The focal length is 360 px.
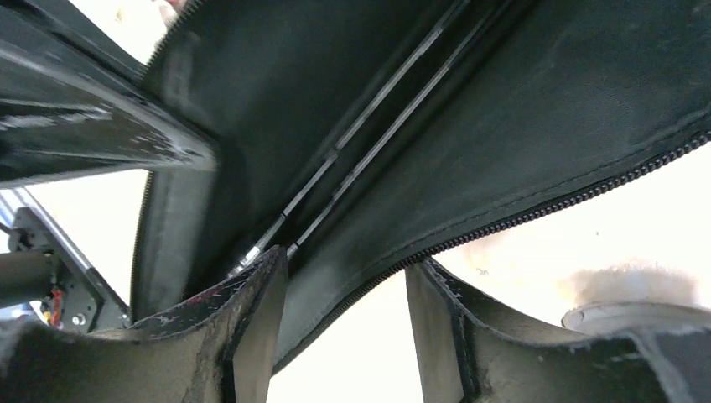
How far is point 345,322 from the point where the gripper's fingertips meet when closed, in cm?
15.3

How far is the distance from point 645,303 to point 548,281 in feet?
0.159

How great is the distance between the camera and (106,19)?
32.9 centimetres

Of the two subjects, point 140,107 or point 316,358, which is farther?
point 316,358

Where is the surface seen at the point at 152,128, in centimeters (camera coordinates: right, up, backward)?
(-6.7, 2.5, -11.8)

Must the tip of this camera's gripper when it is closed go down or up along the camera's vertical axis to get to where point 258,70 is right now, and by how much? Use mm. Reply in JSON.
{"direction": "up", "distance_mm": 65}

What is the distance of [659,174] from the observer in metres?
0.194

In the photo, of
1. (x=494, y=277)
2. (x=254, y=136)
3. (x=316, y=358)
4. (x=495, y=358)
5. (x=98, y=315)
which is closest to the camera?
(x=495, y=358)

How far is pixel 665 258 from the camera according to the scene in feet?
0.638

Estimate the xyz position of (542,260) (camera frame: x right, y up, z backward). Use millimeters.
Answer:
(115, -35, -221)

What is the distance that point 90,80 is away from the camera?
0.337ft

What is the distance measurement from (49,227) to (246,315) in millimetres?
520

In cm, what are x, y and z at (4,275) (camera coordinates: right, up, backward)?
(-38.8, -7.9, -39.6)

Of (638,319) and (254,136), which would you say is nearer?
(254,136)

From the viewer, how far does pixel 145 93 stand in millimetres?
115

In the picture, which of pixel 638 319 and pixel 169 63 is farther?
pixel 638 319

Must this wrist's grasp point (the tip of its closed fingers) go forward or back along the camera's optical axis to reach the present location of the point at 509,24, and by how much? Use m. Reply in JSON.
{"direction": "forward", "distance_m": 0.026}

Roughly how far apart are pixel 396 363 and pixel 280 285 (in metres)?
0.172

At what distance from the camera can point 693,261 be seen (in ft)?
0.622

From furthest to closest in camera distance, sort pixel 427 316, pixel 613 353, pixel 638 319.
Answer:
pixel 638 319, pixel 427 316, pixel 613 353

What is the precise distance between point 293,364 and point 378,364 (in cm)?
7.9

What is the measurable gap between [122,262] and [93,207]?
7.9 centimetres

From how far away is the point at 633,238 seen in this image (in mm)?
200

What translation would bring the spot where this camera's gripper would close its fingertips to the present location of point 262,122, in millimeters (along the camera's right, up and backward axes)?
(-32, 51, 10)

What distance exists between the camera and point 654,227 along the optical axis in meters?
0.196

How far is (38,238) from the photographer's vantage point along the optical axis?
0.454 m

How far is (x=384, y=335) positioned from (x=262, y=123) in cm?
19.1
